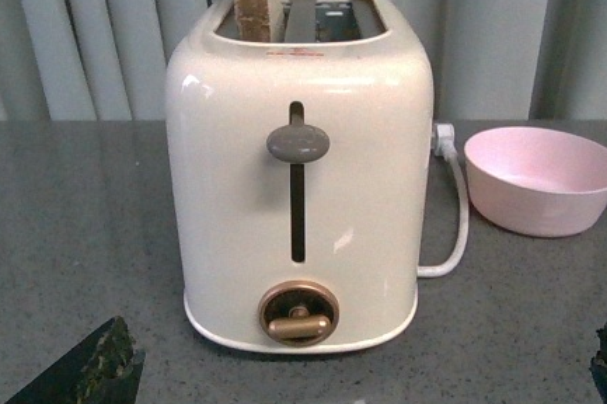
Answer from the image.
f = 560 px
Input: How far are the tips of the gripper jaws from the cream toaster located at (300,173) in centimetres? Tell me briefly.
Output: roughly 13.5 cm
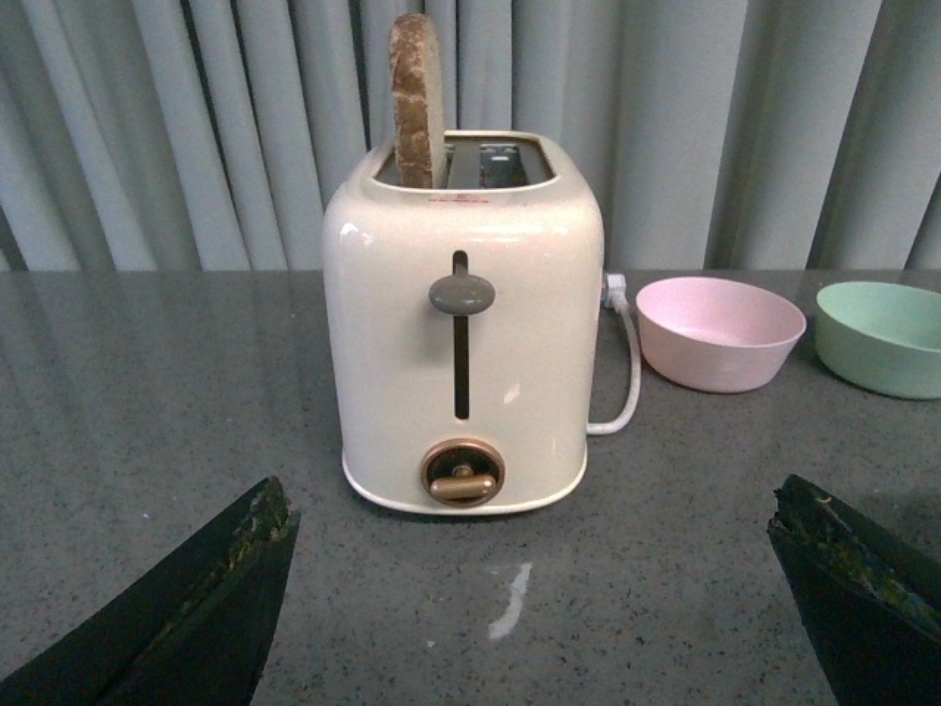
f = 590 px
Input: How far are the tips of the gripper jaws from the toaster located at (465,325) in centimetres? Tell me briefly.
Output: roughly 13.6 cm
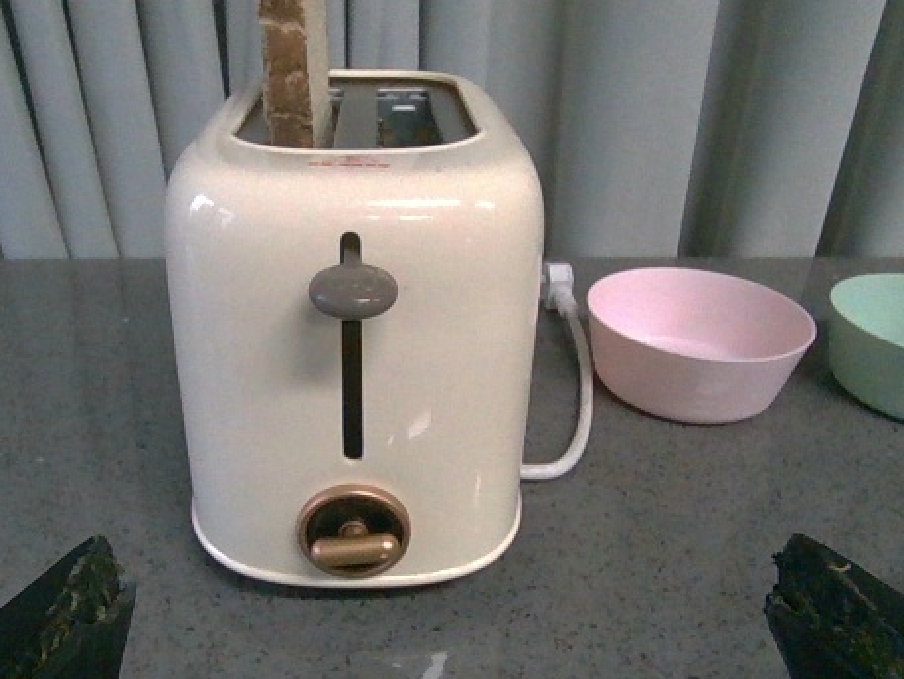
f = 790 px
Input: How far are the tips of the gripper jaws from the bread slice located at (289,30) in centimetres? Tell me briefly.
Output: roughly 23.5 cm
